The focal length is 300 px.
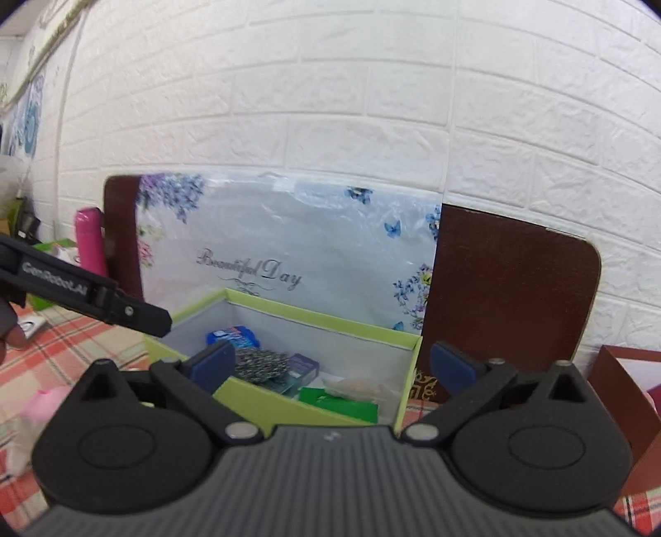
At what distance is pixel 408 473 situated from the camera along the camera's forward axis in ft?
0.145

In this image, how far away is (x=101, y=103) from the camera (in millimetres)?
496

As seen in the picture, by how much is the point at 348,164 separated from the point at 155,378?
33.2cm

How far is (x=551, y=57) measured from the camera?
0.234 metres

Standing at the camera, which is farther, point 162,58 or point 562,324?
point 162,58

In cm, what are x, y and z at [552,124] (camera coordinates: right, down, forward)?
(25.9, -16.6, 26.1)

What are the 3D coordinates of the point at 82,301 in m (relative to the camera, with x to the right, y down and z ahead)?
(-0.120, 0.017, 0.112)

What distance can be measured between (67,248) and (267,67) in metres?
0.639

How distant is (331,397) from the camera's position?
1.048ft

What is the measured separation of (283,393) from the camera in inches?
12.99

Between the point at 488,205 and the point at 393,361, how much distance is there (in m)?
0.217

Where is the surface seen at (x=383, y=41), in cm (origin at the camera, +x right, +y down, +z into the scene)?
(6.5, -28.0, 30.2)

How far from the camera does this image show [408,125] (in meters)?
0.323

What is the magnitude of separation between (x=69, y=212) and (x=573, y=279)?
3.602ft

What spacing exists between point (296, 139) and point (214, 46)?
9.38 inches

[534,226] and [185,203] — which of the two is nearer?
[534,226]

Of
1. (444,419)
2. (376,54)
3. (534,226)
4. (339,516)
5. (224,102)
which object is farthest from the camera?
(224,102)

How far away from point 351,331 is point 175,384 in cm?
30.9

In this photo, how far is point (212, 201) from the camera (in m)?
0.406

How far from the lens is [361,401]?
32.0 cm

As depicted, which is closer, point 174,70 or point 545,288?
point 545,288

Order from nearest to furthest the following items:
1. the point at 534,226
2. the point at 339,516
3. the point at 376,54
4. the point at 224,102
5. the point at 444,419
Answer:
1. the point at 339,516
2. the point at 444,419
3. the point at 534,226
4. the point at 376,54
5. the point at 224,102

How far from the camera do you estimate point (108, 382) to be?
2.64 inches
